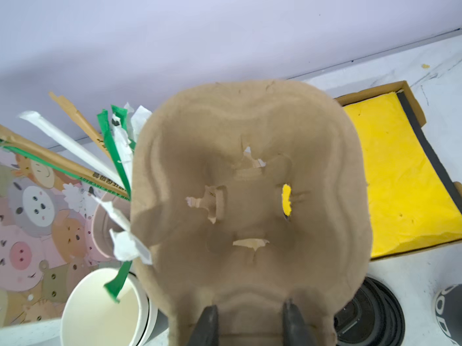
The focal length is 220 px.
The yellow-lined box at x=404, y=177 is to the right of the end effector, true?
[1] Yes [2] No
[1] Yes
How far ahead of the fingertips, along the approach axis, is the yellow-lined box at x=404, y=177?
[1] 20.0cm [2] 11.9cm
[1] 20.0cm
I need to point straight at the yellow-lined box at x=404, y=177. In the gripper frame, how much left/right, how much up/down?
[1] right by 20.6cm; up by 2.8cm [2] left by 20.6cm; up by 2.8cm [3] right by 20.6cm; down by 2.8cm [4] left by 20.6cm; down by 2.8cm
[3] right by 20.6cm; down by 2.8cm
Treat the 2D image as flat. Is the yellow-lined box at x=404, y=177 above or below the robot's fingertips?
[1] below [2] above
[2] above
